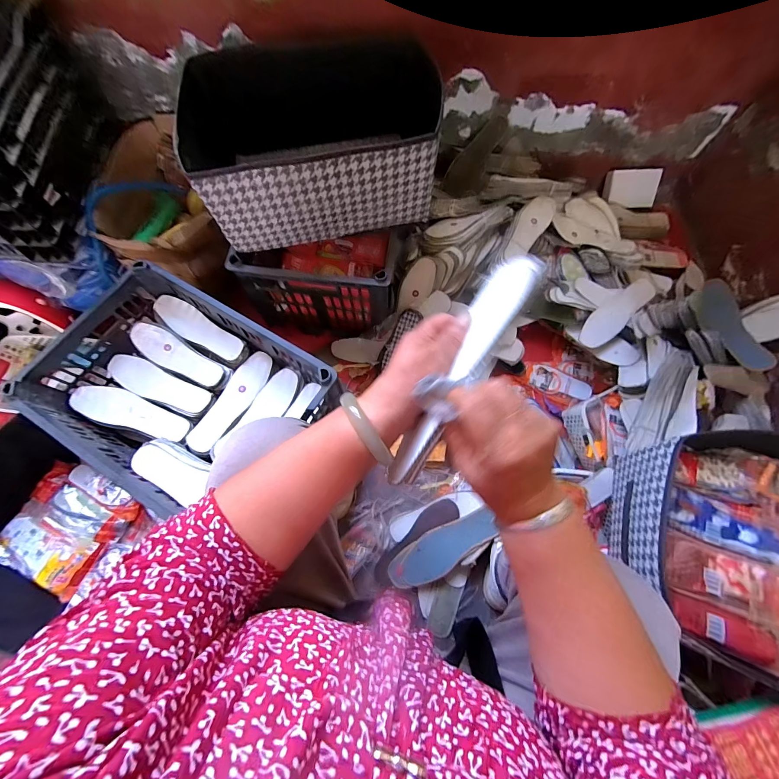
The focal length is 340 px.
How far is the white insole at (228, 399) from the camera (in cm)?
69.5
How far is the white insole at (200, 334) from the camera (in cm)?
72.4
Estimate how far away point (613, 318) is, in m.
0.766
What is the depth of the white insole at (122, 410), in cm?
66.6
